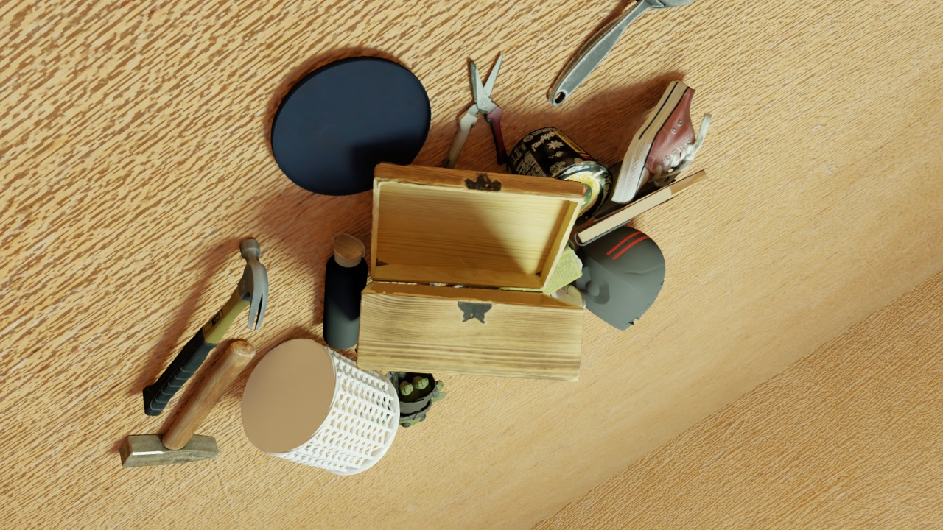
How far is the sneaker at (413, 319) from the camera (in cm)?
115.3
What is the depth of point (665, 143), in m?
0.95
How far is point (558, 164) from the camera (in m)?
0.94
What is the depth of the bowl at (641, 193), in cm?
110.5
